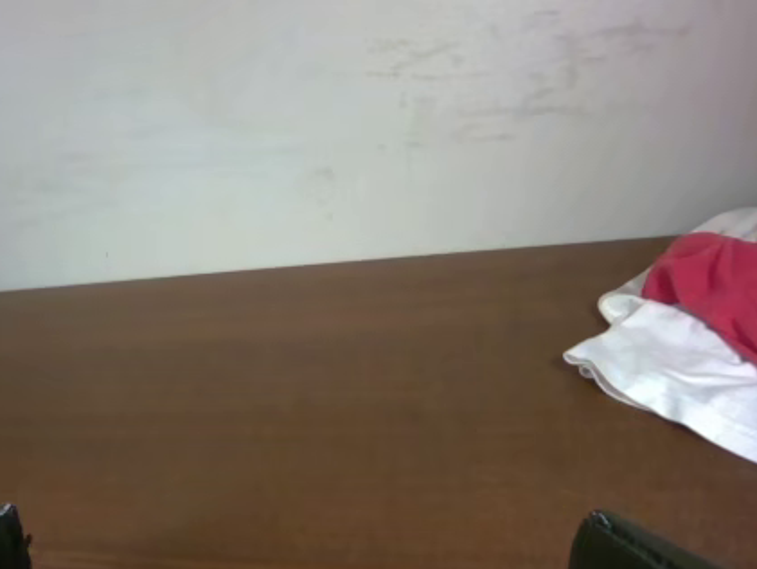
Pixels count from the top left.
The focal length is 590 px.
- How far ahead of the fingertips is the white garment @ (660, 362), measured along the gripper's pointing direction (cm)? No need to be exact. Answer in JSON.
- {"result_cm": 27}
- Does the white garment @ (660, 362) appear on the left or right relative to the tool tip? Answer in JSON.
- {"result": "right"}
